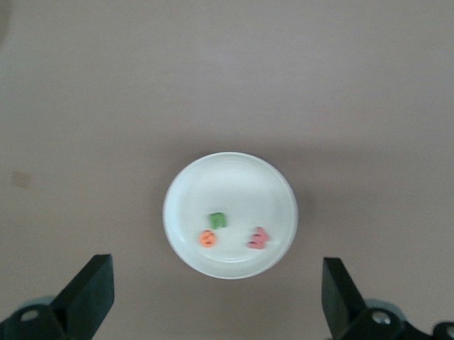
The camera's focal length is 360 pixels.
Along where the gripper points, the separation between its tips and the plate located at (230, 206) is 38 centimetres.
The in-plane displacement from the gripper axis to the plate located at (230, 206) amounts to 1 centimetre to the left and 10 centimetres down.
